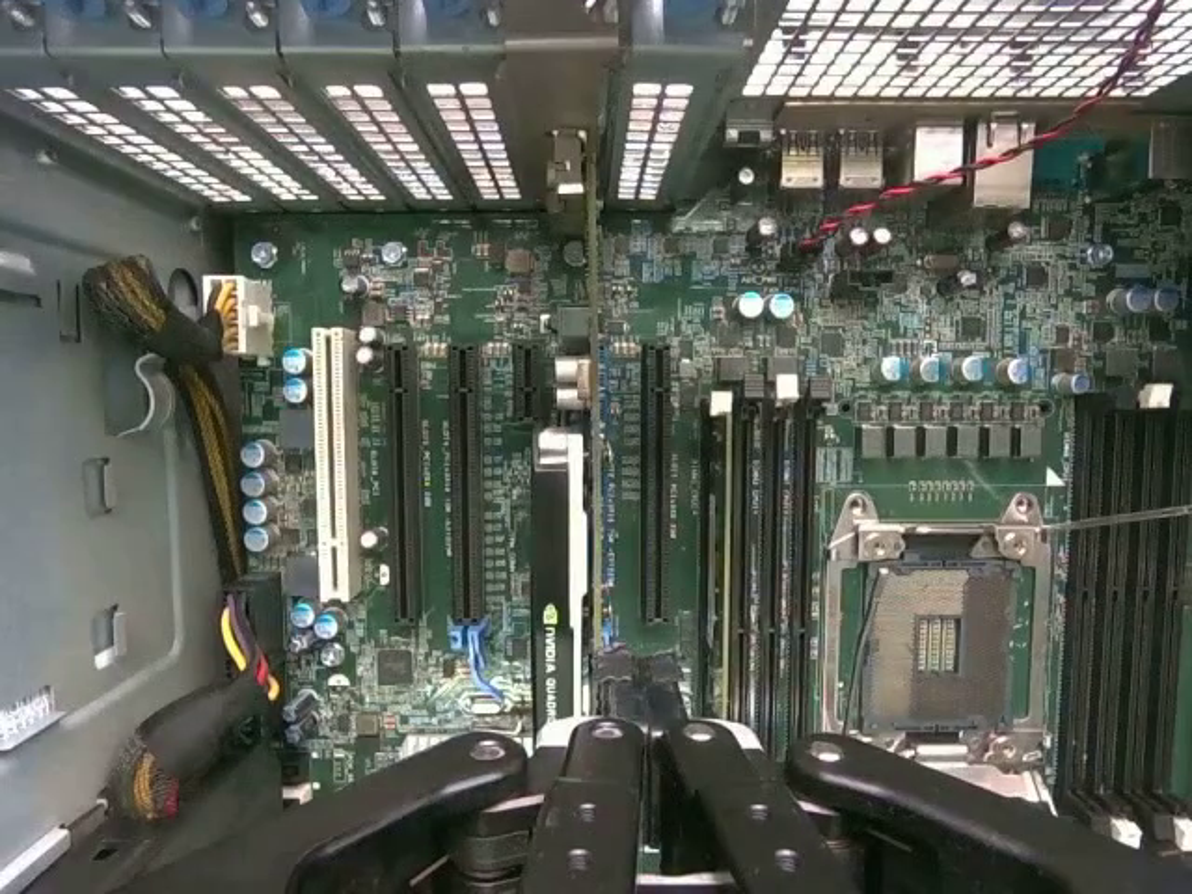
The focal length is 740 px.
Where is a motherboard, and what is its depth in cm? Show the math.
Pixel: (822, 436)
Endpoints: (246, 475), (1073, 471)
Apparent size = sqrt((1073 - 246)**2 + (475 - 471)**2) = 827 px
Physical size ~ 27.1 cm
Depth = focal length * physical size / apparent size = 740 * 27.1 / 827 = 24.2 cm
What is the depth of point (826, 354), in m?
0.239
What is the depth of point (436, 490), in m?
0.240
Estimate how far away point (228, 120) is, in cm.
15.6
